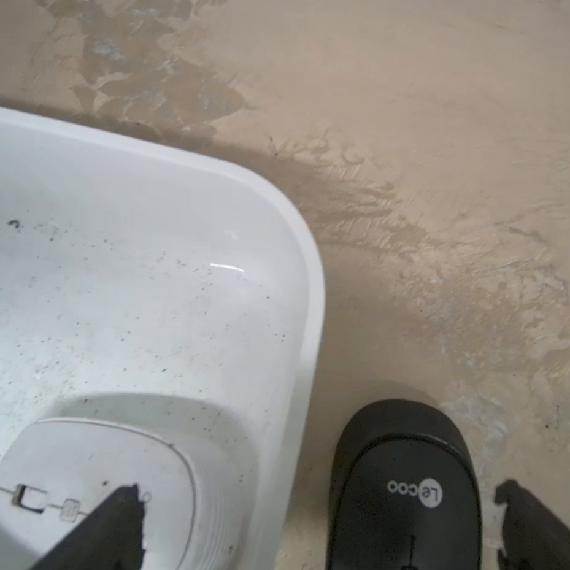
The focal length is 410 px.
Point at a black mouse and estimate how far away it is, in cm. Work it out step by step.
Location: (404, 496)
Edges: (330, 524), (480, 529)
Apparent span = √((480 − 330)² + (529 − 524)²) = 150 px
Real span ≈ 5.7 cm
Depth = focal length × real span / apparent span = 410 × 5.7 / 150 = 15.6 cm
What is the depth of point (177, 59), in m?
0.255
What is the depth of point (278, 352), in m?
0.198
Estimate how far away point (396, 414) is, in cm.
17.3
